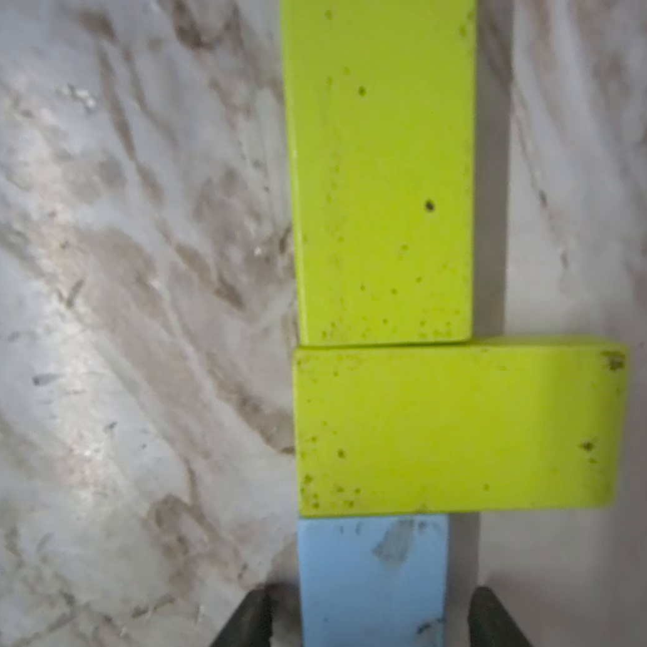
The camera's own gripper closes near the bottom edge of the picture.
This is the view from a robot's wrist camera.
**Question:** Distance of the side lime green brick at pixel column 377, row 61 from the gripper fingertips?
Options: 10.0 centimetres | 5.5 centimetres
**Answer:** 10.0 centimetres

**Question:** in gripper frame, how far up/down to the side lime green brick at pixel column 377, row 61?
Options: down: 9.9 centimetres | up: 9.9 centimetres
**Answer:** up: 9.9 centimetres

